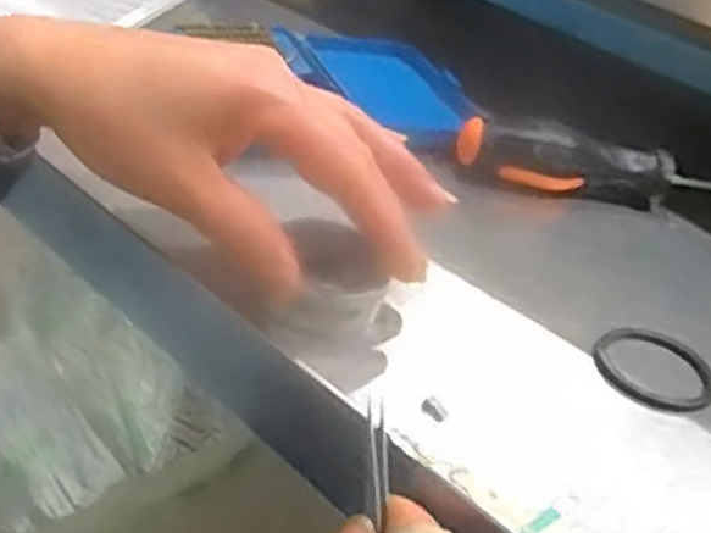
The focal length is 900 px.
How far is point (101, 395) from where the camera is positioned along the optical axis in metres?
0.89

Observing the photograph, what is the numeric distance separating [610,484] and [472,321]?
0.255ft

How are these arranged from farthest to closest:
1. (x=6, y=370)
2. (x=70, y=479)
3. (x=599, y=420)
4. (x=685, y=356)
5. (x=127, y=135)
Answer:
1. (x=6, y=370)
2. (x=70, y=479)
3. (x=685, y=356)
4. (x=599, y=420)
5. (x=127, y=135)

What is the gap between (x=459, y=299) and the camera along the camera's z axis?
0.37 metres

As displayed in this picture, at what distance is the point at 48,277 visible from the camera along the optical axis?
98.6 cm

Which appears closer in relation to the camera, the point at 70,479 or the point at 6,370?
the point at 70,479

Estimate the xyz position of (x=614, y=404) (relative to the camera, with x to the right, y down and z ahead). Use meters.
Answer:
(0.088, 0.048, 0.341)

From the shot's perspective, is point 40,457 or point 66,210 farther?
point 40,457

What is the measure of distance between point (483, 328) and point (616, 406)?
52 mm

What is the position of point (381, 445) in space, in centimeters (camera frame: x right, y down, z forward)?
(0.7, 5.8, 29.8)

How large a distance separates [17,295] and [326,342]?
744 mm

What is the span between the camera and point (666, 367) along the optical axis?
359 mm

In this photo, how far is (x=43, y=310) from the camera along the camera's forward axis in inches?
38.69

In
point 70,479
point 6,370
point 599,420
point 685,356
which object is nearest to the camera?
point 599,420

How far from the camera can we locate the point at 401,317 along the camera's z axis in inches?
13.76

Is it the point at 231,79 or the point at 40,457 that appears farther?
the point at 40,457

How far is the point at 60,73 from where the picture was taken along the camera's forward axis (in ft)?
0.95

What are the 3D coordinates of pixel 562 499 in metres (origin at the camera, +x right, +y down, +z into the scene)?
(0.062, 0.072, 0.297)

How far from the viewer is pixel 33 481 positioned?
822 millimetres

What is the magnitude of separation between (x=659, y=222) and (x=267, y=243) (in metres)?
0.22

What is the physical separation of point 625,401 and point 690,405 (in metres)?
0.02

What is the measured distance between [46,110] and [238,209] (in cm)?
7.4

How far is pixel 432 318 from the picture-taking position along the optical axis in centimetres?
35.1
